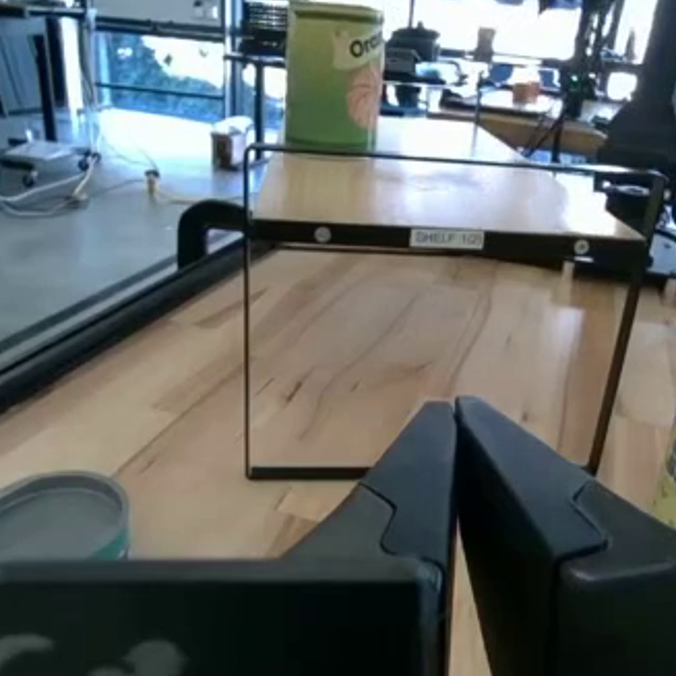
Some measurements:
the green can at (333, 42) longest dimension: 9 cm
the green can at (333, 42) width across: 6 cm
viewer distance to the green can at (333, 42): 42 cm
